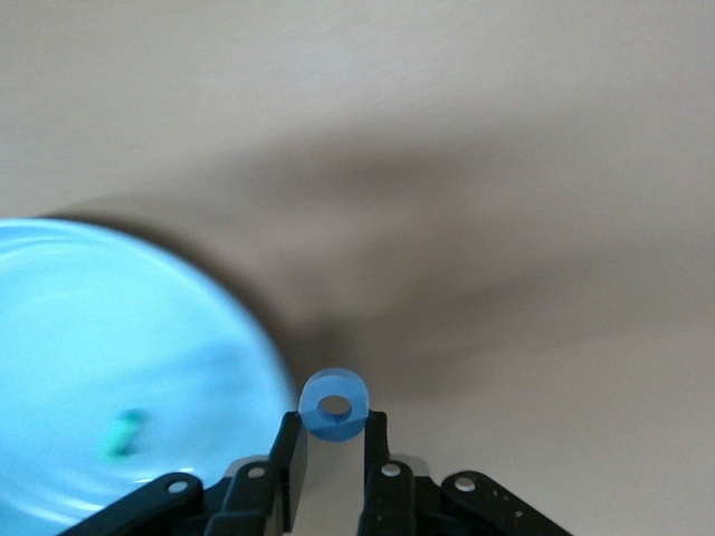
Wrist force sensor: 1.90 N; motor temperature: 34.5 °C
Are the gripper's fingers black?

Yes, they are black

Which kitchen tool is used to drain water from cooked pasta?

A colander

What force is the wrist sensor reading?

The wrist force sensor reads 1.90 N.

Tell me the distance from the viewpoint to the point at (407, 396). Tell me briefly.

Looks like 22.1cm.

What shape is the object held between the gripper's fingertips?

It is a ring with a round hole through the middle.

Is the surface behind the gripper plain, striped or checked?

Plain, with soft shadows

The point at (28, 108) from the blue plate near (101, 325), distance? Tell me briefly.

Around 9.6cm, point to point.

